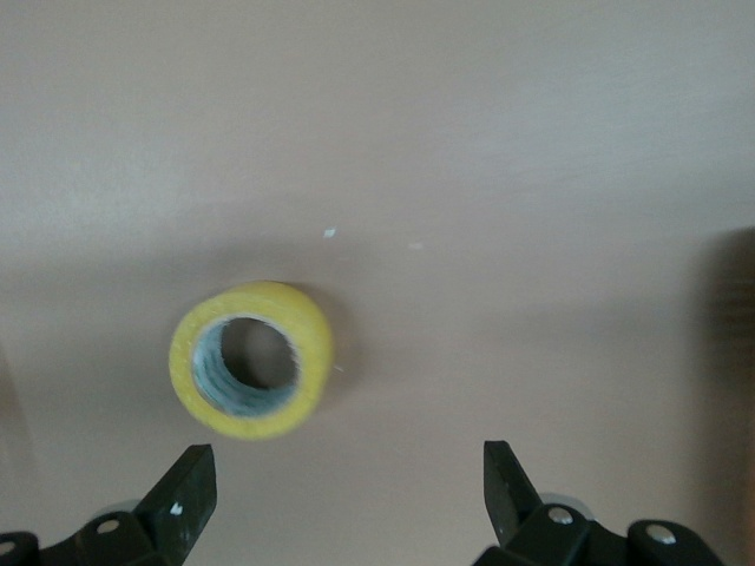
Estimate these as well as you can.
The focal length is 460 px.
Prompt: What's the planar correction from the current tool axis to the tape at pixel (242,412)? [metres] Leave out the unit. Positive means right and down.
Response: -0.085, 0.048

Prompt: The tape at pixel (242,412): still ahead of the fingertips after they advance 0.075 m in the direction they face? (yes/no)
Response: yes

